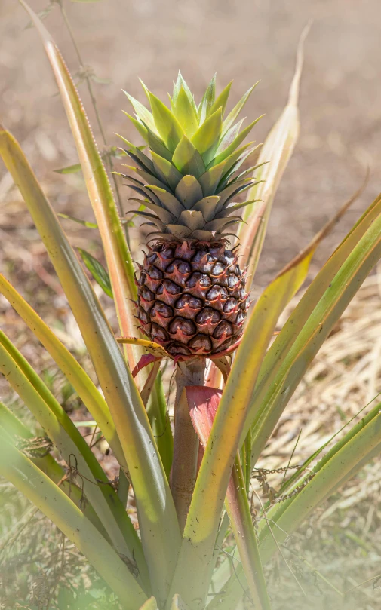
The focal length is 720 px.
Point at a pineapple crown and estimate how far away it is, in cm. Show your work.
Pixel: (190, 163)
Opposite edges: (179, 72), (190, 238)
Size in the image = sqrt((190 - 179)^2 + (238 - 72)^2) = 166 px
Real size: about 14.1 cm
Depth = focal length * real size / size in the image = 720 * 14.1 / 166 = 61.2 cm
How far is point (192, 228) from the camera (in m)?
0.62
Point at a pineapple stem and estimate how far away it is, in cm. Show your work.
Pixel: (184, 439)
Opposite edges: (181, 531), (188, 361)
Size in the image = sqrt((188 - 181)^2 + (531 - 361)^2) = 170 px
Real size: about 15.1 cm
Depth = focal length * real size / size in the image = 720 * 15.1 / 170 = 64.0 cm
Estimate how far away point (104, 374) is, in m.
0.52
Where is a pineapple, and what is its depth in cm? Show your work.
Pixel: (192, 219)
Opposite edges: (180, 75), (192, 357)
Size in the image = sqrt((192 - 180)^2 + (357 - 75)^2) = 282 px
Real size: about 24.0 cm
Depth = focal length * real size / size in the image = 720 * 24.0 / 282 = 61.3 cm
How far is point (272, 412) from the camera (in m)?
0.65
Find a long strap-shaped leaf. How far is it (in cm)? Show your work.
Pixel: (270, 172)
Opposite edges: (247, 285), (308, 25)
Size in the image = sqrt((308 - 247)^2 + (285 - 25)^2) = 267 px
Real size: about 28.6 cm
Depth = focal length * real size / size in the image = 720 * 28.6 / 267 = 77.1 cm
